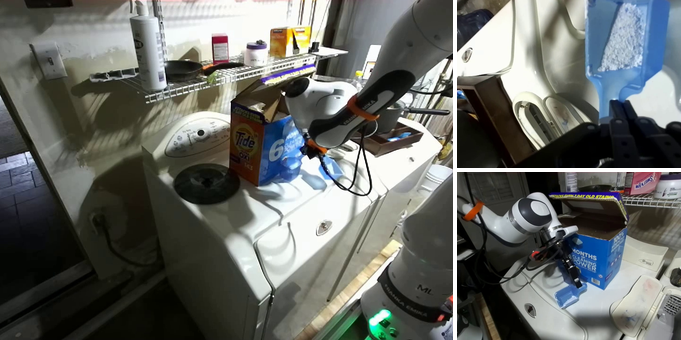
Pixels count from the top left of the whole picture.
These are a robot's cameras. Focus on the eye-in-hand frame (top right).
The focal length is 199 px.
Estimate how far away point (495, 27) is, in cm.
45.3
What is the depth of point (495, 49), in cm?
45.5
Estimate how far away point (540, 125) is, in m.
0.482
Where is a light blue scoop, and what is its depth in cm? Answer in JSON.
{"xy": [655, 41], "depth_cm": 16.0}
